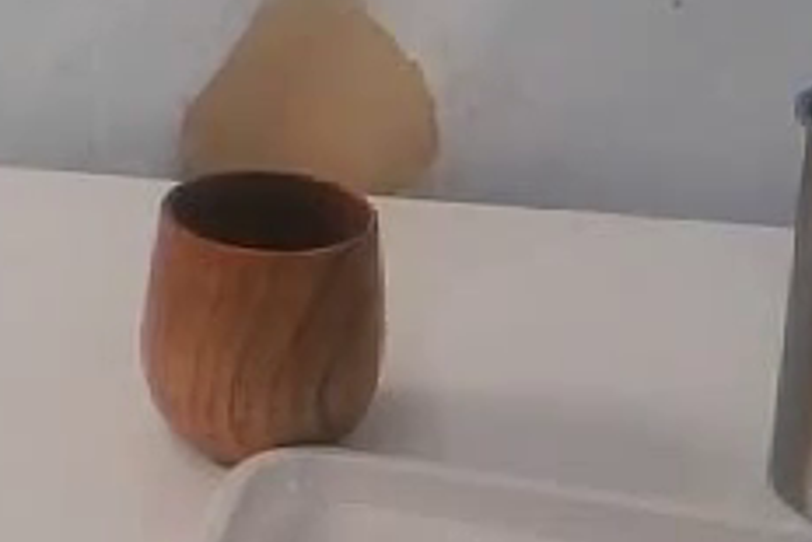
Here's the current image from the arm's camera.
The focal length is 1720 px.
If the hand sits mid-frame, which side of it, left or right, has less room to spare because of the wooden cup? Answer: left
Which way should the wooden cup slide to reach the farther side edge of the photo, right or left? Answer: right
